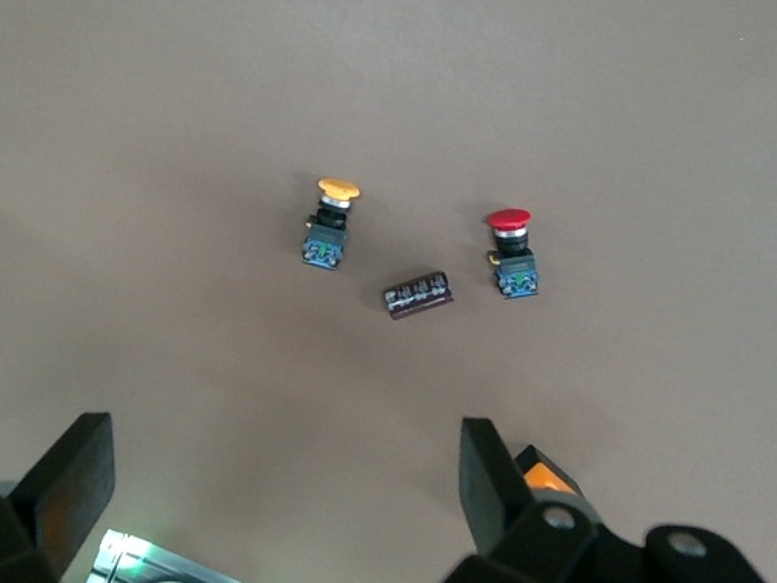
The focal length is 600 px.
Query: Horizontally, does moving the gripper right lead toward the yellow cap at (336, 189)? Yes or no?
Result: yes
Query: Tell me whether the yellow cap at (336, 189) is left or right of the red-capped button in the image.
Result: left
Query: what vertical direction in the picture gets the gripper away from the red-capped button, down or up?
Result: down
